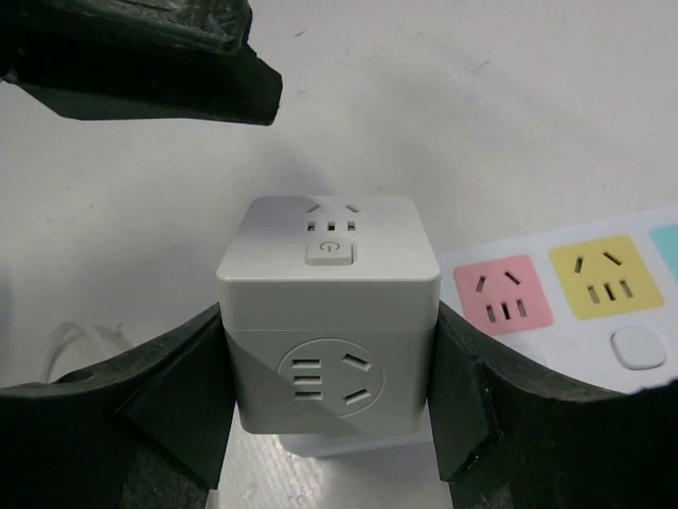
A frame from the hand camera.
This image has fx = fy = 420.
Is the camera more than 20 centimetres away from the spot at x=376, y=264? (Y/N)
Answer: N.
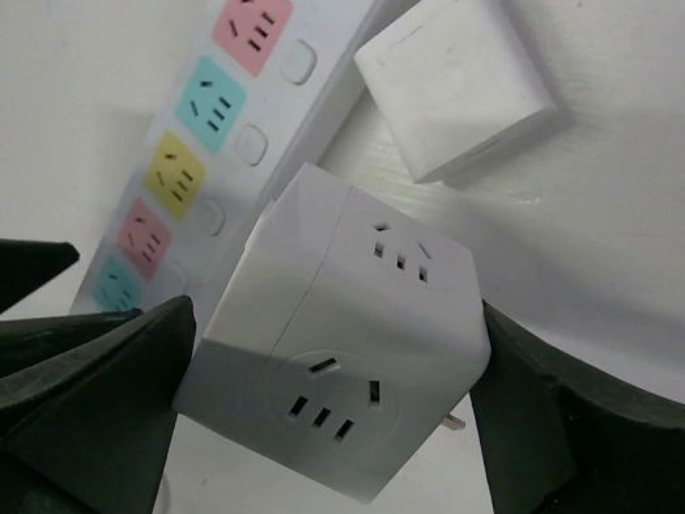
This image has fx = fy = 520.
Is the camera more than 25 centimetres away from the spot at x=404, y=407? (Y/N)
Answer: N.
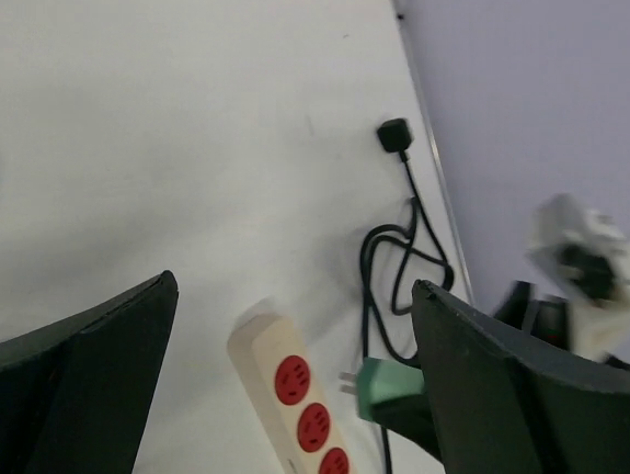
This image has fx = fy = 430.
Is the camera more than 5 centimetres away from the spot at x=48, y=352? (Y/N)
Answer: Y.
